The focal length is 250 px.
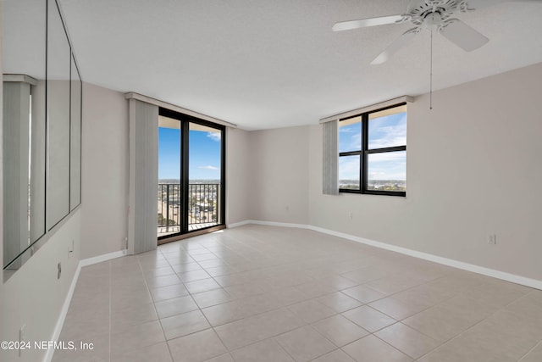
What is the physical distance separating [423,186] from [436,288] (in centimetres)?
161

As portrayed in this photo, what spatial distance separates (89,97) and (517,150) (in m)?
5.43

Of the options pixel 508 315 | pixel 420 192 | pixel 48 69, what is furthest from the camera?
pixel 420 192

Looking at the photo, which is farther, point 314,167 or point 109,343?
point 314,167

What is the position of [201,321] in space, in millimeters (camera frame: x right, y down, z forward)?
(-579, 1179, 2123)

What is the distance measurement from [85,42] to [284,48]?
189 cm

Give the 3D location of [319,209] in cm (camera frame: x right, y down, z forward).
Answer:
(111, 66, 576)

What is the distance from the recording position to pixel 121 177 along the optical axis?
3795mm

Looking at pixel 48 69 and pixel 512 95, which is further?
pixel 512 95

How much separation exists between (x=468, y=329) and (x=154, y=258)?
146 inches

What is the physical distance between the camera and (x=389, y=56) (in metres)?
2.17

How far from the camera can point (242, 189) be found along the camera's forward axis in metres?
6.48

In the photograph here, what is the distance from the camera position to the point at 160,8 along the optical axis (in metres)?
1.91

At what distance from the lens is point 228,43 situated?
94.7 inches

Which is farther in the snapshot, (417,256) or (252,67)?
(417,256)

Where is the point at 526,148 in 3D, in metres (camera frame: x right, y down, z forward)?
(2.96, -0.37, 2.94)

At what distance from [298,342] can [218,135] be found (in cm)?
490

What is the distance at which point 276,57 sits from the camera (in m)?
2.65

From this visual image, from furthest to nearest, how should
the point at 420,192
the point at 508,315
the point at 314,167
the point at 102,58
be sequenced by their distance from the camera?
the point at 314,167, the point at 420,192, the point at 102,58, the point at 508,315

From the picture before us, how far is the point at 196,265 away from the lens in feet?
11.3

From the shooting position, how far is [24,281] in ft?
4.12

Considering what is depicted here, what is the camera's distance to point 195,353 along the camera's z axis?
68.4 inches

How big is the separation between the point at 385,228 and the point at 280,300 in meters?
2.69
